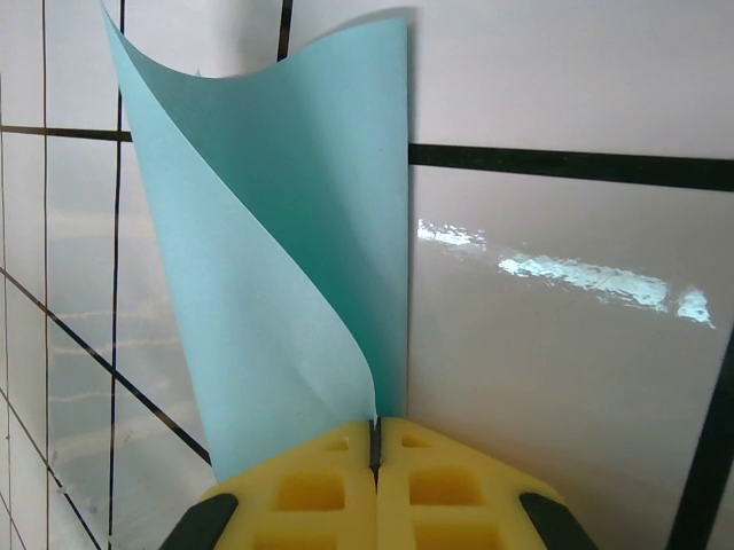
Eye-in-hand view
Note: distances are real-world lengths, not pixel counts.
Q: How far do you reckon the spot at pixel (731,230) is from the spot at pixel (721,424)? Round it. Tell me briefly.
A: They're about 1 in apart.
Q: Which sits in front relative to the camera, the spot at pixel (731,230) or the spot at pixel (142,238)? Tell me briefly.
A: Should be the spot at pixel (731,230).
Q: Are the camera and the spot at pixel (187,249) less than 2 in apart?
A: Nope.
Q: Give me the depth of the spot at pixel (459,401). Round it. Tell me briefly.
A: It's 3 in away.
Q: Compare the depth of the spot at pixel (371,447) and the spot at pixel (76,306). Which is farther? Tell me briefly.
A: The more distant is the spot at pixel (76,306).
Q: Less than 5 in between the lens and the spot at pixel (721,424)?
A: Yep.
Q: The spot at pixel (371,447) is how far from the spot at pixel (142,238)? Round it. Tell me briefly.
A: Around 5 in.
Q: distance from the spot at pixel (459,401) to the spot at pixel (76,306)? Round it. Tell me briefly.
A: Somewhere around 8 in.
